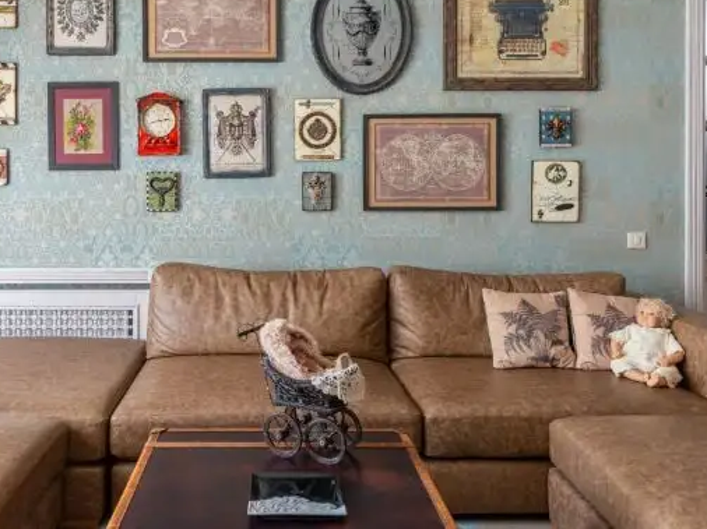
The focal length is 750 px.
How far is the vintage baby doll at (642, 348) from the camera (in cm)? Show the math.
Opposite edges: (647, 297), (647, 386)
True span ≈ 35.2 cm
Span in the image = 386 - 297 = 89 px
Distance from the camera = focal length · true span / span in the image = 750 · 35.2 / 89 = 296.6 cm
